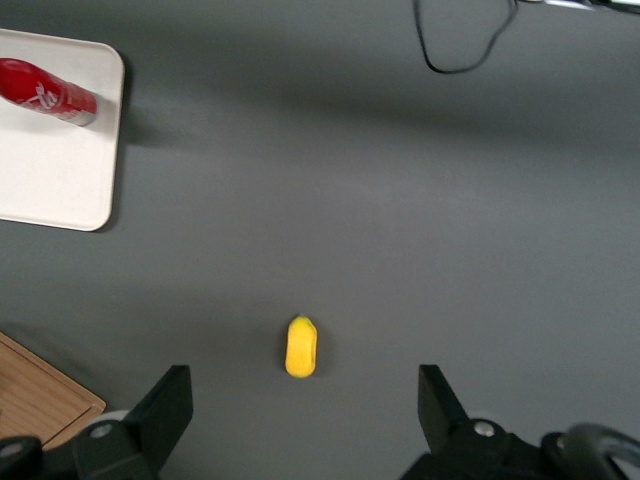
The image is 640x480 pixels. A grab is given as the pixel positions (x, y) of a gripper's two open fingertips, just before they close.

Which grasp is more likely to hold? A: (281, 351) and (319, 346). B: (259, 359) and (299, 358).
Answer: A

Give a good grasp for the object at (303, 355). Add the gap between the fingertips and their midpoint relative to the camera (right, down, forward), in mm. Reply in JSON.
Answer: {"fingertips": [[281, 343], [322, 345]], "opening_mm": 59, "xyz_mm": [-33, 152, 561]}

